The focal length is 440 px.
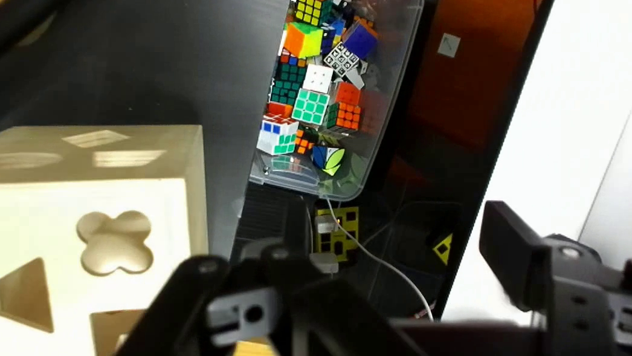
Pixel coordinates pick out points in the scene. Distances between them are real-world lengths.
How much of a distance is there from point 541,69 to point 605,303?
1.596ft

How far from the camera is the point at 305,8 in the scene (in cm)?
94.7

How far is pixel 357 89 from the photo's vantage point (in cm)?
102.9

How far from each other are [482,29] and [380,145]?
46.3 cm

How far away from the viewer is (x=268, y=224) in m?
1.259

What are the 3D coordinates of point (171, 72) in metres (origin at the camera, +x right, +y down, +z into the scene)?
(-0.114, -0.083, 0.347)

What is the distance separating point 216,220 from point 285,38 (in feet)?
2.147

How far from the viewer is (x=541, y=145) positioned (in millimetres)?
543

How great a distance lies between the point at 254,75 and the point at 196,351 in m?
0.296

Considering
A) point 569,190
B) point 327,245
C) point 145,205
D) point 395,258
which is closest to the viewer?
point 145,205

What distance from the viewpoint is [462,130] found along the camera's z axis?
1263 mm

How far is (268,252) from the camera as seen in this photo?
122 millimetres

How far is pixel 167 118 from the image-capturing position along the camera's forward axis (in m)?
0.357

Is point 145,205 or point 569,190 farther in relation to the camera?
point 569,190

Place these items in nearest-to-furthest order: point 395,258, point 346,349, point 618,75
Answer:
1. point 346,349
2. point 618,75
3. point 395,258

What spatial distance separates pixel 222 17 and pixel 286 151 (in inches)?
26.28

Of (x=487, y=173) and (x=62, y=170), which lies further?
(x=487, y=173)

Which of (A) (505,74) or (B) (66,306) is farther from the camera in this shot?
(A) (505,74)

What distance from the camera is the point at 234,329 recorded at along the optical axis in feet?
0.379

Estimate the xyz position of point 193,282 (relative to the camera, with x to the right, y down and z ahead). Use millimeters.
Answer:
(-30, 25, 106)

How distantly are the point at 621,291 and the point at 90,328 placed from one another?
25.7 centimetres

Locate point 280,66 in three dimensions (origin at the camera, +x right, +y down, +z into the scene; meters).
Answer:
(-0.077, -0.244, 0.964)

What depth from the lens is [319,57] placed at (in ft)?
3.229
